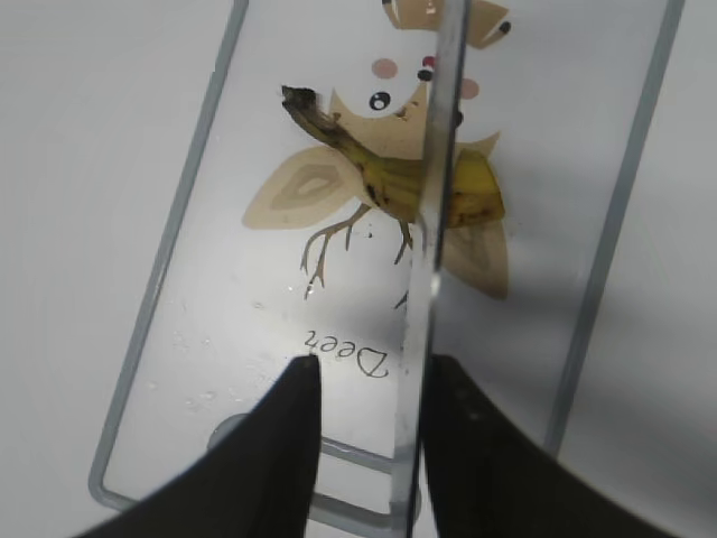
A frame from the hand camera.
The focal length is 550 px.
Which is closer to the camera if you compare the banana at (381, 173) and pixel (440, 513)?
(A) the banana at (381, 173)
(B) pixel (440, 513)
(B)
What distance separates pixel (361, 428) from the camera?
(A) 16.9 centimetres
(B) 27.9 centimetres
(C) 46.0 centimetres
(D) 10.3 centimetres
(B)
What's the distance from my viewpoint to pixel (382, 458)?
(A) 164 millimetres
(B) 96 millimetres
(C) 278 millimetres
(C)
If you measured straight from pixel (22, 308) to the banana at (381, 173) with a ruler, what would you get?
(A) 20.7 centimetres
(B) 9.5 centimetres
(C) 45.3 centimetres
(A)
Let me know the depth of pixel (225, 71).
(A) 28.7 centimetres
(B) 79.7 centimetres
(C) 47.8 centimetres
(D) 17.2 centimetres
(A)
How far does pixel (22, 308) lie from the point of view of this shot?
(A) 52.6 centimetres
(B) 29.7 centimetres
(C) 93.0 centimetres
(B)
